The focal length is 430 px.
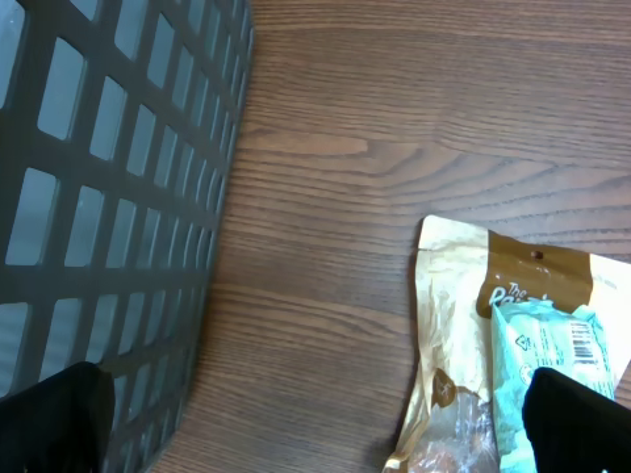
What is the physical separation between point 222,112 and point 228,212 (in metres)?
0.084

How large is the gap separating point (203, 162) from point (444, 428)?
0.706 feet

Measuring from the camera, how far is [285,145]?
1.072 ft

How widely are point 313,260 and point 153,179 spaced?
154mm

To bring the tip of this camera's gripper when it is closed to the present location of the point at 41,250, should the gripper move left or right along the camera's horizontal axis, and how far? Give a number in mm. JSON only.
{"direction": "left", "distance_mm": 76}

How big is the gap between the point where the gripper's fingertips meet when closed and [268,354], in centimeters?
22.6

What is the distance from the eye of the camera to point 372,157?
31.7 cm

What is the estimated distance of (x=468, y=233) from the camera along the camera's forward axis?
0.297 metres

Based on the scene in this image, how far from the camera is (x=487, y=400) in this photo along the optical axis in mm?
256

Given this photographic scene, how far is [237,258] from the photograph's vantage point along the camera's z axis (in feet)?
1.060

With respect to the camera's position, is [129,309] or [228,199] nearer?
[129,309]

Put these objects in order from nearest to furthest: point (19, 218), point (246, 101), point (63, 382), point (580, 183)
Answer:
point (63, 382) → point (19, 218) → point (580, 183) → point (246, 101)

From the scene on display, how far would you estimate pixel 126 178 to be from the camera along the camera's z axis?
0.529 ft

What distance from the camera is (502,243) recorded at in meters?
0.290

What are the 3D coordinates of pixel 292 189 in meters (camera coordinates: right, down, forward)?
(-0.017, -0.035, 0.323)

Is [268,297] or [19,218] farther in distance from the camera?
[268,297]

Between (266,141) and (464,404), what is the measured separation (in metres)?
0.229

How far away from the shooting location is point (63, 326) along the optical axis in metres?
0.135

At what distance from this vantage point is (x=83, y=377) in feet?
0.288

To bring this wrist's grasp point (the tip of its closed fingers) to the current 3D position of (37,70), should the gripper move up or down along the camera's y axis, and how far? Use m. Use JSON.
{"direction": "up", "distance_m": 0.077}

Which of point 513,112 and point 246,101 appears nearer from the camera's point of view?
point 513,112

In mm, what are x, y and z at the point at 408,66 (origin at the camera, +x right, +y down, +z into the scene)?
(69, -127, 320)

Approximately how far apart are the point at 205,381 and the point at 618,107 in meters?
0.354

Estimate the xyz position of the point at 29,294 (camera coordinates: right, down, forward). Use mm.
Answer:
(-80, 16, 117)

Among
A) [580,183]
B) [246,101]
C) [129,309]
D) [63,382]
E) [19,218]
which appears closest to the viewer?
[63,382]

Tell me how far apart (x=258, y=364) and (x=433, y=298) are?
13.4 centimetres

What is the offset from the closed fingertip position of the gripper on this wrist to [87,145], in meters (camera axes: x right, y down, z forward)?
(-0.069, -0.063, 0.037)
